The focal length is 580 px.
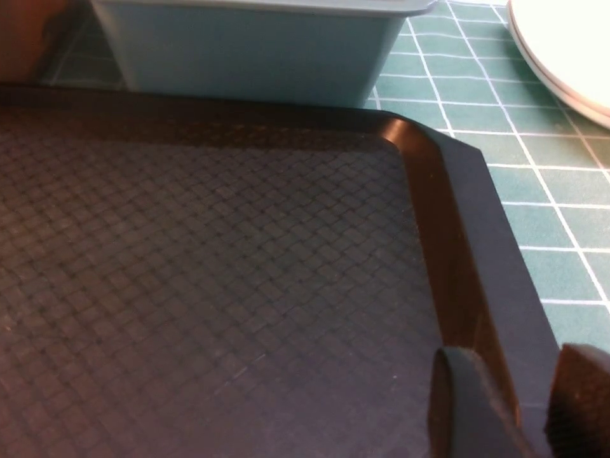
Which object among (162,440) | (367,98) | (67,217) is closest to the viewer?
(162,440)

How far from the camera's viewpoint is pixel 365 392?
245 millimetres

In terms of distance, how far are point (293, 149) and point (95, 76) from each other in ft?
0.545

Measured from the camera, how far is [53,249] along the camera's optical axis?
0.292 meters

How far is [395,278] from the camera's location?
297 mm

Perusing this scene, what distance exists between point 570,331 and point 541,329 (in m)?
0.054

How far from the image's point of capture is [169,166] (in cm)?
35.1

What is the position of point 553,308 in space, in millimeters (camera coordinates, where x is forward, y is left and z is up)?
(297, -128, -41)

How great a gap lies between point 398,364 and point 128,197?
176 mm

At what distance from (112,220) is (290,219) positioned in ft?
0.315

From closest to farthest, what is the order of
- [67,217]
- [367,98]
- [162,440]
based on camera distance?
[162,440] < [67,217] < [367,98]

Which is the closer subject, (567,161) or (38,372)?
(38,372)

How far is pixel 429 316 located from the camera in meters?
0.280

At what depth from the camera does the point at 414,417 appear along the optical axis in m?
0.238

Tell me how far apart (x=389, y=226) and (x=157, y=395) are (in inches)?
6.22

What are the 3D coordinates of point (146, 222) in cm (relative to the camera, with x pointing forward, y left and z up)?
(31.2, 8.6, 0.3)

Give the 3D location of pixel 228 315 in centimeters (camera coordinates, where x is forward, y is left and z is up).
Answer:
(26.9, 3.6, -4.1)

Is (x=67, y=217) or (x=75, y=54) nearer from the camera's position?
(x=67, y=217)

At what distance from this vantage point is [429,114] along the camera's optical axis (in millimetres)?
430

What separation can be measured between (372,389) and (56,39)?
363 millimetres

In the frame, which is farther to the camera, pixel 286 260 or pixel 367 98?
pixel 367 98

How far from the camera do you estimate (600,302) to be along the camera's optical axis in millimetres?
302

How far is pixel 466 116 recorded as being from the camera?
0.433m
